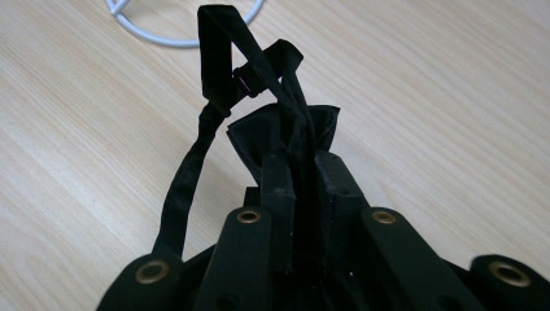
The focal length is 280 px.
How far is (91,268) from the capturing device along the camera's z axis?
0.597 ft

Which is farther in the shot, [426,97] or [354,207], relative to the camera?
[426,97]

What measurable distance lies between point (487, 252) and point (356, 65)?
0.563ft

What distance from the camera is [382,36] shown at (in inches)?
9.52

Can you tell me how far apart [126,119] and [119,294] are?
0.598ft

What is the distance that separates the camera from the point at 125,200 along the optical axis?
0.636ft

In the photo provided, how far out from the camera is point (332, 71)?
0.230 meters

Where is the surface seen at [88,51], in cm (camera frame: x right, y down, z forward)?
(-14.5, -8.1, 21.8)

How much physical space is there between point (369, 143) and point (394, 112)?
1.40 inches

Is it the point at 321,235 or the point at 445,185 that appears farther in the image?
the point at 445,185

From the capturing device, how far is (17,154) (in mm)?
196

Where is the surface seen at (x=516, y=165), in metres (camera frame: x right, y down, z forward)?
(0.192, 0.008, 0.222)

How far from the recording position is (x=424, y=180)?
213 mm

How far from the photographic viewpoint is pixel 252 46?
92mm

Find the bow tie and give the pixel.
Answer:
(286, 132)

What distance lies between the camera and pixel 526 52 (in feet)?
0.818

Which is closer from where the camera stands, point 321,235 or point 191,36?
point 321,235

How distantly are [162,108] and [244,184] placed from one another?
0.278 ft
